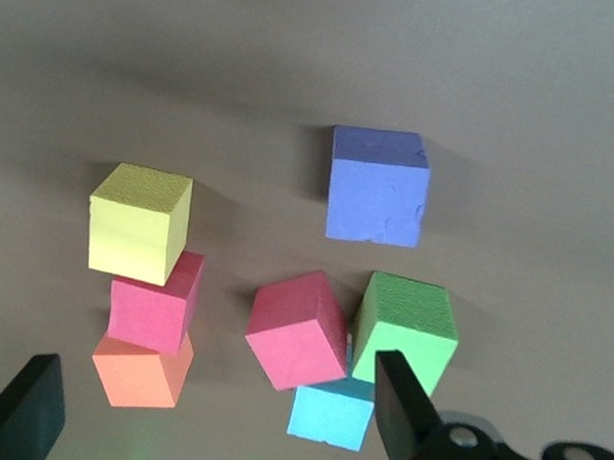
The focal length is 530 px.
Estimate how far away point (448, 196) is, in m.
0.385
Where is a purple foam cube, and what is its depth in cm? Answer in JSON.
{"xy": [378, 185], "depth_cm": 32.9}
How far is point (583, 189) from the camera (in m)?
0.365
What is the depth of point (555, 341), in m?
0.420
